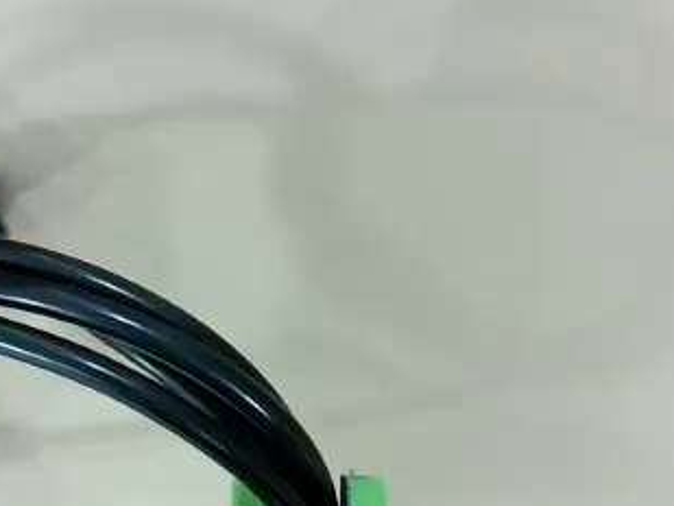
In this picture, how far from the camera is point (83, 179)?
23.3 centimeters
Looking at this photo, what's the depth of point (360, 391)?
24.4 centimeters
How much distance separates the camera from point (278, 173)?
23.2 centimeters
Need depth of point (68, 177) from the camera.
23.2 centimeters
How far into the scene is point (223, 269), counting from the camera?
23.7 centimeters
Depth to point (280, 151), please.
23.0 centimeters
